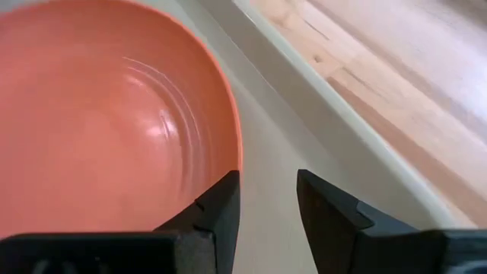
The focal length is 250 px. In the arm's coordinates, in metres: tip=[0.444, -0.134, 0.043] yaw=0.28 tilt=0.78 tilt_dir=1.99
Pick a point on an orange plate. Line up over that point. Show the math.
Orange plate: at (120, 135)
Where the gripper would land: (275, 196)
Gap right in the picture ≈ -0.103 m
Gap up in the picture ≈ 0.040 m
Picture right, in the arm's axes = (cos(yaw), sin(yaw)) = (cos(0.28), sin(0.28)) = (0.961, 0.276)
Picture up, in the arm's axes = (-sin(yaw), cos(yaw)) = (-0.276, 0.961)
Move = gap right · picture right + gap up · picture up = -0.103 · (0.961, 0.276) + 0.040 · (-0.276, 0.961) = (-0.110, 0.010) m
Target = tip + move = (0.444, -0.134) + (-0.110, 0.010) = (0.334, -0.124) m
Distance to move = √((-0.110)² + 0.010²) = 0.110 m
Lined up before the move (within 0.02 m)? 0.110 ≥ 0.02, so no
